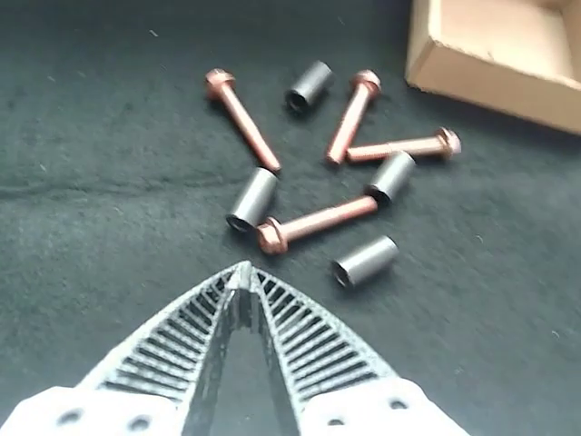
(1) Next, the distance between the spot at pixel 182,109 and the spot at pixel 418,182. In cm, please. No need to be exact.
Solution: 15
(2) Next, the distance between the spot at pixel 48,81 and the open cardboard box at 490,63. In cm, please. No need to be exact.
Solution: 28
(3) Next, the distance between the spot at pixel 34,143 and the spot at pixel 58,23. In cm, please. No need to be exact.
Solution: 9
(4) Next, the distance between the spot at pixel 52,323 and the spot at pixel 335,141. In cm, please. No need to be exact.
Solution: 18
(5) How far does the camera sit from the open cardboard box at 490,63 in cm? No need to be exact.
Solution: 27
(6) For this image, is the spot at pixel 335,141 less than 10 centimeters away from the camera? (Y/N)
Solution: N
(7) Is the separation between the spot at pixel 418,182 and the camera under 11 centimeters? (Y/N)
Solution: N
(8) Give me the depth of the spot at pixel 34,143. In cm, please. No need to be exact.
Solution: 22
